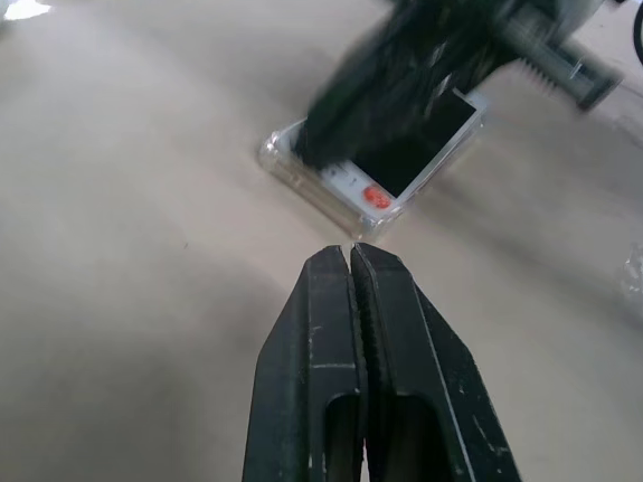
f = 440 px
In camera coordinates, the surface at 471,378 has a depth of 6.2 cm.
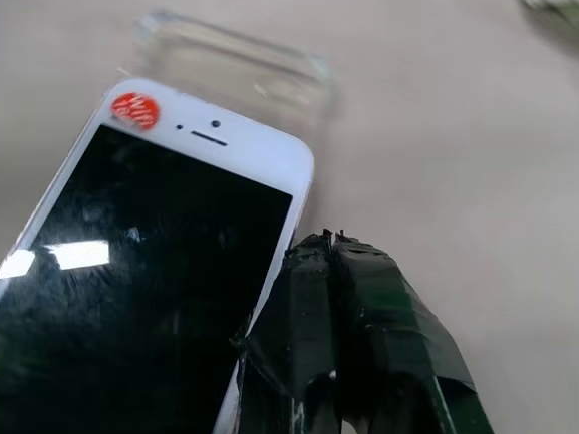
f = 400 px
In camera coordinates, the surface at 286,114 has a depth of 12.5 cm.
